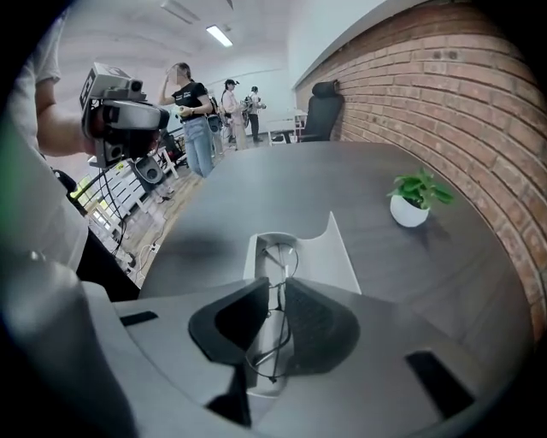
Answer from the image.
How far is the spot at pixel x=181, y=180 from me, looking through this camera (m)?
Looks like 2.303 m.
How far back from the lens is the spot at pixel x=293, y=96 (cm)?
315.7 cm from the camera.
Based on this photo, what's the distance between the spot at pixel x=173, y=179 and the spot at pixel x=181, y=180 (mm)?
~450 mm
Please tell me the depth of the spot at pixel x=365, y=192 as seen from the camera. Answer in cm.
It's roughly 22.4 cm from the lens.
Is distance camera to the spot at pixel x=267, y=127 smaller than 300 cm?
Yes
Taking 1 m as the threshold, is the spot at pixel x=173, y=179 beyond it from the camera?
Yes
